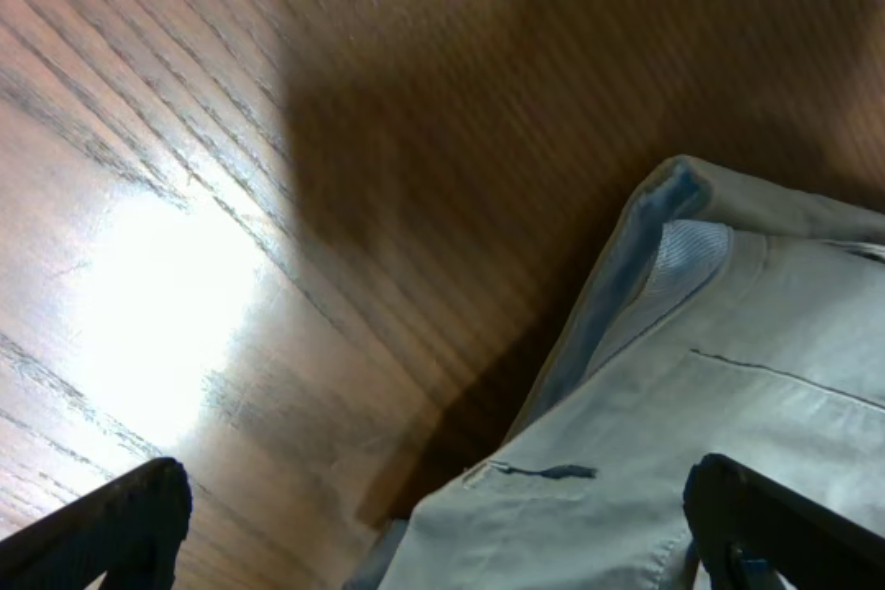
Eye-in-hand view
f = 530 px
Question: sideways move needed to align with the cloth at [757, 346] (metres)? Number only. Positive means right.
Answer: +0.103

Question: 0.05m forward along the gripper axis — would that still leave it short of the cloth at [757, 346]?
Answer: yes

